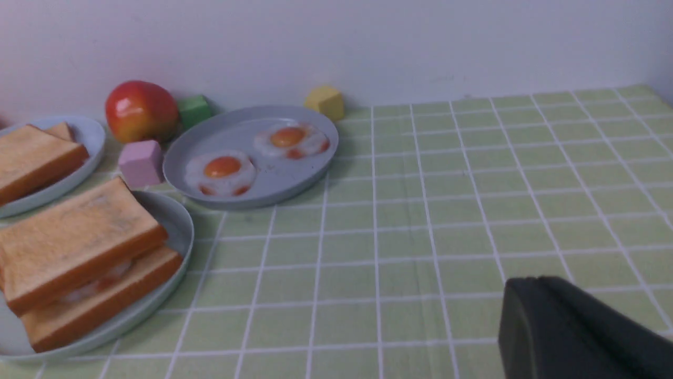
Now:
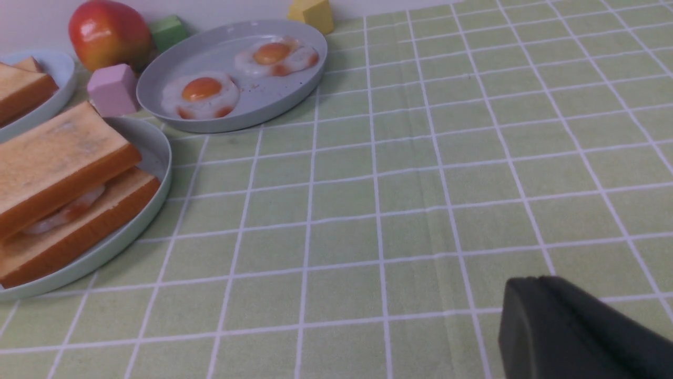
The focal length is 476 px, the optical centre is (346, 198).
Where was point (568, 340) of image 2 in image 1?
on the gripper
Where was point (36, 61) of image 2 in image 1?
[68, 126]
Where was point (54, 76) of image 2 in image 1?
[86, 143]
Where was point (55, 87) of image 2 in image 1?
[87, 156]
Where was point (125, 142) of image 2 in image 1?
[154, 223]
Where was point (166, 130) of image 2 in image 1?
[187, 204]
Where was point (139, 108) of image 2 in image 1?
[163, 181]
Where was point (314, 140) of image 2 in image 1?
[322, 223]
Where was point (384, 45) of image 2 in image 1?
[388, 135]
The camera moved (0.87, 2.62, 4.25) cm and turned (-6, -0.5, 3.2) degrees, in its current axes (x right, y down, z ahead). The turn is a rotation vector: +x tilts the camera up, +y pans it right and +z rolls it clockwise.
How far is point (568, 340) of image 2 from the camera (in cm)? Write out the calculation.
In image 1: it moves with the camera, so can't triangulate
Depth ≈ 8.7 cm
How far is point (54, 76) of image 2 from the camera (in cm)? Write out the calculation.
In image 1: (86, 143)
Lens distortion: small
Without the rotation = (86, 143) rotated by (6, 0.5, -3.2) degrees = (83, 107)
Disparity in y = 107 - 76 = 31 px
Pixels from centre = 107 - 198 = -91 px
Depth = (focal length * move down - pixels from centre * move ahead) / disparity = (476 * 2.62 - (-91) * 4.25) / 31 = (1247.12 - (-386.75)) / 31 = 1633.87 / 31 = 52.7 cm
